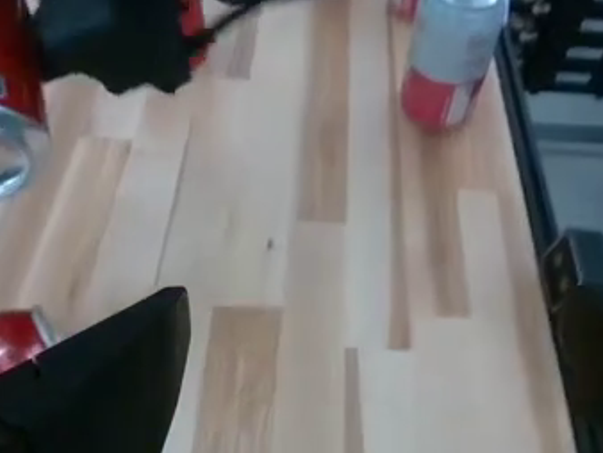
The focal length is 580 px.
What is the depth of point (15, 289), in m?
0.39
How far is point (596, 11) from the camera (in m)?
0.74
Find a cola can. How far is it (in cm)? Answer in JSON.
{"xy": [457, 25], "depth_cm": 42.1}
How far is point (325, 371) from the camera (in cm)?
36.5
